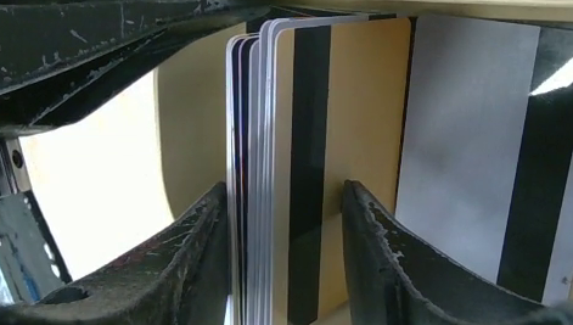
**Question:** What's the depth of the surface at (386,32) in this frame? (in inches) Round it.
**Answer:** 6 in

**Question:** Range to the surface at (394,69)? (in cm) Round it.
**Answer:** 15 cm

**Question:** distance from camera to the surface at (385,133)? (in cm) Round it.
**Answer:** 15 cm

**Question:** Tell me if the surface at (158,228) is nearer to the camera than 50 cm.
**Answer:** yes

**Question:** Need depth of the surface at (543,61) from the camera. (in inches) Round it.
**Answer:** 5 in

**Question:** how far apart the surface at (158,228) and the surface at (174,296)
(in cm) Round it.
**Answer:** 22 cm

